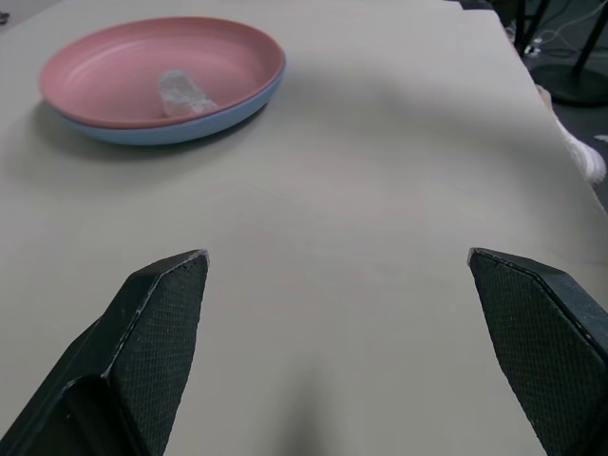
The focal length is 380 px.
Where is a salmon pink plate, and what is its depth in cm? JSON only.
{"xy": [114, 66], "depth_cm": 34.7}
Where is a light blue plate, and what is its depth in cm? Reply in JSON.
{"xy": [170, 131], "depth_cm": 25.2}
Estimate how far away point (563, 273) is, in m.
0.075
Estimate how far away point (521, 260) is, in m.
0.084
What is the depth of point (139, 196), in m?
0.236
